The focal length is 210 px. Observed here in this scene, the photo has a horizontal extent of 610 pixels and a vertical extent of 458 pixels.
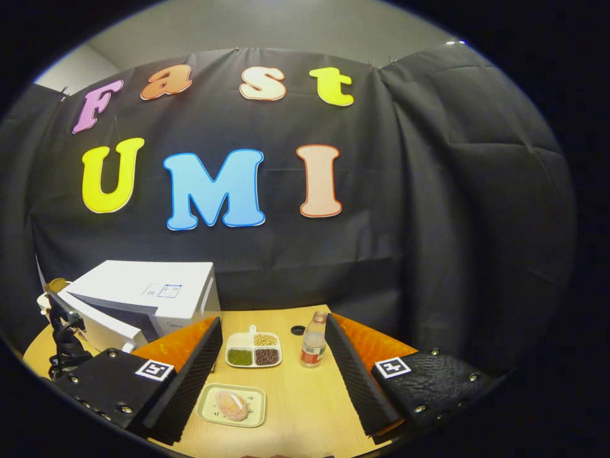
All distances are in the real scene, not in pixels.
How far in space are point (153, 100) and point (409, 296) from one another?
4.459 feet

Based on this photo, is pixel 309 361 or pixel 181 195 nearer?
pixel 309 361

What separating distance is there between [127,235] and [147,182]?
227 millimetres

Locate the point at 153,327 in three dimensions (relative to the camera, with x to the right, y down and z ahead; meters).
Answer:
(-0.311, 0.241, 0.291)

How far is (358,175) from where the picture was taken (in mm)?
728

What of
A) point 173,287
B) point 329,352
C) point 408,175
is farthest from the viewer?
point 408,175

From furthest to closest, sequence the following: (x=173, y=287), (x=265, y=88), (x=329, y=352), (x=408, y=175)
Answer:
1. (x=408, y=175)
2. (x=265, y=88)
3. (x=329, y=352)
4. (x=173, y=287)

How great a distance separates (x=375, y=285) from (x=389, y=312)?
17.3 centimetres

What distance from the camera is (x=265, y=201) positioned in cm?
64.3

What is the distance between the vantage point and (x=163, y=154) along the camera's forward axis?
513mm

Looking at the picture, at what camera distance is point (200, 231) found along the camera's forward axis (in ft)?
1.931

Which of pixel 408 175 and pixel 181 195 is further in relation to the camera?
pixel 408 175

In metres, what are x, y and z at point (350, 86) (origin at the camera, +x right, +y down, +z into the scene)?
(0.242, -0.722, 0.687)

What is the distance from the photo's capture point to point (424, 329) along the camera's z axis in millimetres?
620

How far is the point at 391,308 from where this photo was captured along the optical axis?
790 mm

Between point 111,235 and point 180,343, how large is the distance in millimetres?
725

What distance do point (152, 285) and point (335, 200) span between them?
2.107ft

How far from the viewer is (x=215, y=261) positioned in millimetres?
613

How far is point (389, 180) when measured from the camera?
767mm

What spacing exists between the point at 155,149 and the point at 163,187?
0.166m

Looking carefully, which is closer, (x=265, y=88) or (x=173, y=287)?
(x=173, y=287)

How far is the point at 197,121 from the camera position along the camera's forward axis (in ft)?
1.752

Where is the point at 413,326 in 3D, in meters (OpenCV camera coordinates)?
(0.472, 0.440, 0.661)
